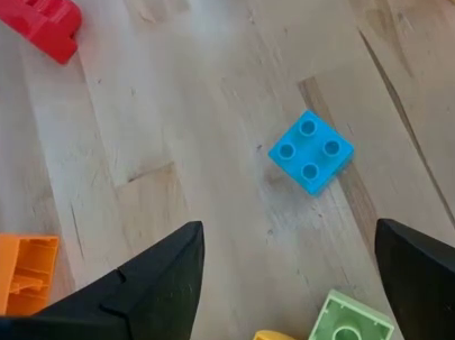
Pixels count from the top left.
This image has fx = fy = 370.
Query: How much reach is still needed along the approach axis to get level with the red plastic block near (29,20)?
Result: Approx. 16.2 centimetres
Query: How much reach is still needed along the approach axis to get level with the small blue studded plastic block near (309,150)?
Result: Approx. 8.2 centimetres
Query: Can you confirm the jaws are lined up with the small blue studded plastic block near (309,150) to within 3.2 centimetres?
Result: Yep
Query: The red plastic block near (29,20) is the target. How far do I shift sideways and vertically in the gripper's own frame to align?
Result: 16.3 centimetres left and 6.9 centimetres up
